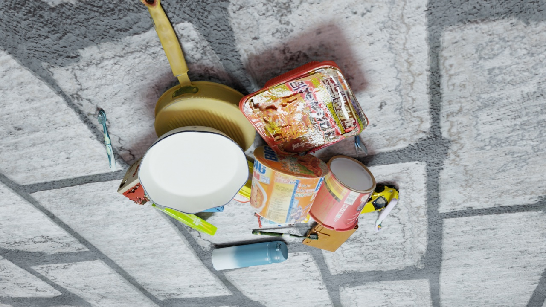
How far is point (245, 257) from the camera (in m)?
1.09
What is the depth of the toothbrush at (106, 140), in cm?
84.1
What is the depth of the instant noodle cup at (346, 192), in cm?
82.6
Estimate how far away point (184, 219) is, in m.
0.98
